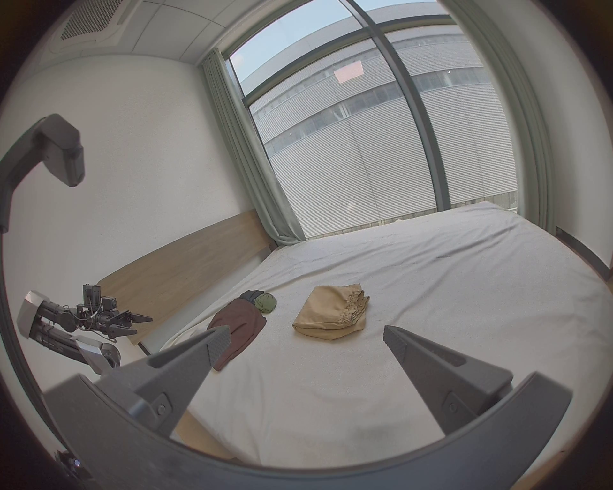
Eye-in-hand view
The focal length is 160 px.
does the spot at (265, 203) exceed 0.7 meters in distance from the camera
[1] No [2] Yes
2

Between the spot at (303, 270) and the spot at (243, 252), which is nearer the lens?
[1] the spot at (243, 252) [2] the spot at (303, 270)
2

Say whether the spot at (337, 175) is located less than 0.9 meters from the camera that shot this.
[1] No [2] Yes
1

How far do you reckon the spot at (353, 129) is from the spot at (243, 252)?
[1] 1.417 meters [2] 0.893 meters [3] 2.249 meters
1

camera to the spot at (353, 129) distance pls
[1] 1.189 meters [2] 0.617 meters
1

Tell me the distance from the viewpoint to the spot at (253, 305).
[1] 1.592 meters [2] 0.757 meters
2

